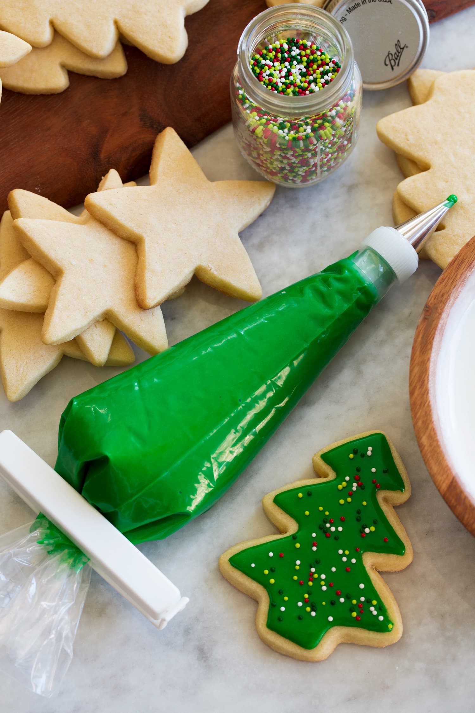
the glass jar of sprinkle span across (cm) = 5.3
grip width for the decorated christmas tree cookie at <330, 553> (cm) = 6.7
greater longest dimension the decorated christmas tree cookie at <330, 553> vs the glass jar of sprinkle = decorated christmas tree cookie
